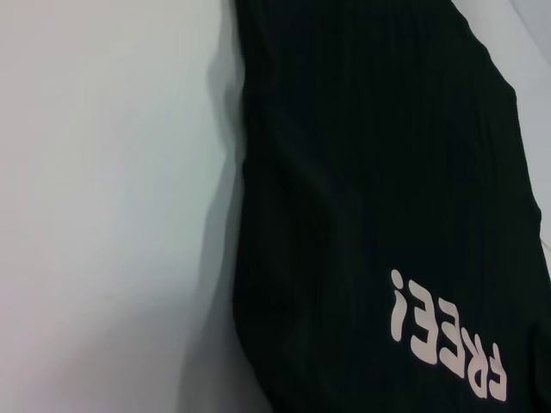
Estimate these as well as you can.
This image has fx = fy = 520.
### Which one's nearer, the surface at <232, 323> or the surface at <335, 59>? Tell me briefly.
I'd say the surface at <232, 323>.

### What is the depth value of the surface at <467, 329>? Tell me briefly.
About 0.41 meters from the camera.

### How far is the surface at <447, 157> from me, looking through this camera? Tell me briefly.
Close to 0.49 meters.

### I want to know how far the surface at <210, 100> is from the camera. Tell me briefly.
Close to 0.27 meters.

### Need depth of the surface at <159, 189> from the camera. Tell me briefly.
Roughly 0.22 meters from the viewpoint.

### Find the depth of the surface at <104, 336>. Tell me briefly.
That's 0.18 meters.

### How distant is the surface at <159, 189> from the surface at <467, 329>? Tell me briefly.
~0.29 meters

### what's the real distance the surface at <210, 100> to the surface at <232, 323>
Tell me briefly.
Roughly 0.11 meters in a straight line.

